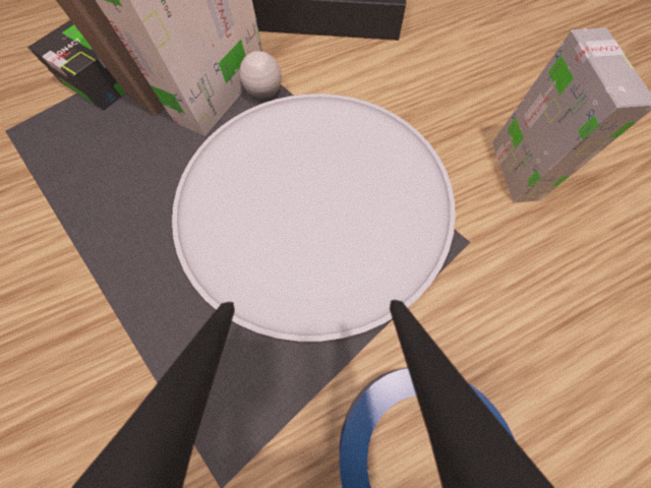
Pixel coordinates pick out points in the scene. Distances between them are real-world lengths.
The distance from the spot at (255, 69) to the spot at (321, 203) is 149 millimeters.
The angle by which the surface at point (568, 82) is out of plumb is 0°.
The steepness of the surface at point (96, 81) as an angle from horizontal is 90°.
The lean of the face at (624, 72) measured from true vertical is 90°.
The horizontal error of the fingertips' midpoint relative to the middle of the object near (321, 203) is 114 millimeters.
